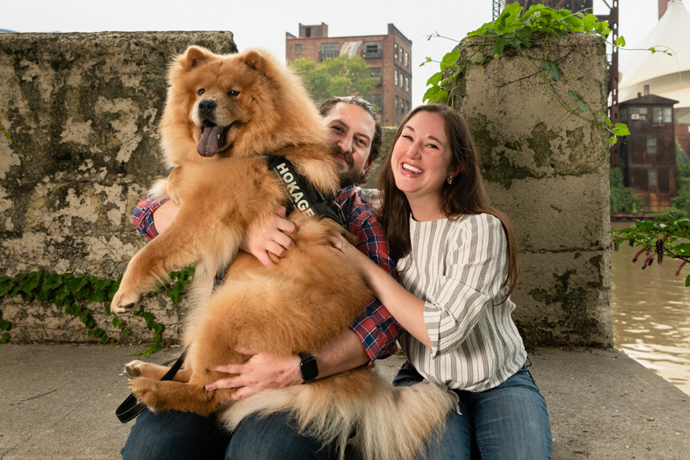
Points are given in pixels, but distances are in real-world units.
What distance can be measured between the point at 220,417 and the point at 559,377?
175 centimetres

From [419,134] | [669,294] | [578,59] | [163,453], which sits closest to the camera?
[163,453]

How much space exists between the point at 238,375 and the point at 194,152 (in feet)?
3.14

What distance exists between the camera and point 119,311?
177 cm

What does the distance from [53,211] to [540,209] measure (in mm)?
2958

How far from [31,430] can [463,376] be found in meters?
1.69

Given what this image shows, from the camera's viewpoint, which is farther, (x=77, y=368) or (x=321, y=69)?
(x=321, y=69)

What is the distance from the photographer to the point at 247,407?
1.60m

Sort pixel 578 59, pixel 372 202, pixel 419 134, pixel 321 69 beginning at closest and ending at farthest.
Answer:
pixel 419 134 < pixel 372 202 < pixel 578 59 < pixel 321 69

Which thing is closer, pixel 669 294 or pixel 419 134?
pixel 419 134

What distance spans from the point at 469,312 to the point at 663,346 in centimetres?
267

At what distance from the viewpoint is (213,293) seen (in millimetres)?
1816

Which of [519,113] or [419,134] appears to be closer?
[419,134]

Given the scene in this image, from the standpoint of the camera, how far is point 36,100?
3.13m

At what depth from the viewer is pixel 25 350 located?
309 cm

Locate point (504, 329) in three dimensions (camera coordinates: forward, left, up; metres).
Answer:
(1.81, -0.56, -0.34)

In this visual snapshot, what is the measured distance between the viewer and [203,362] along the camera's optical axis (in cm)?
164

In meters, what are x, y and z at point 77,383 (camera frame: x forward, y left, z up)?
(2.58, 1.35, -0.77)

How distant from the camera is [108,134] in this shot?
10.4 ft

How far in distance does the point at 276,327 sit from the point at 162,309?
1899mm

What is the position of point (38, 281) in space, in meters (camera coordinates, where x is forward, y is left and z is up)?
(3.18, 1.92, -0.32)

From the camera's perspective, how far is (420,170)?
1.85 meters

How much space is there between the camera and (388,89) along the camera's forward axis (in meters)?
51.7
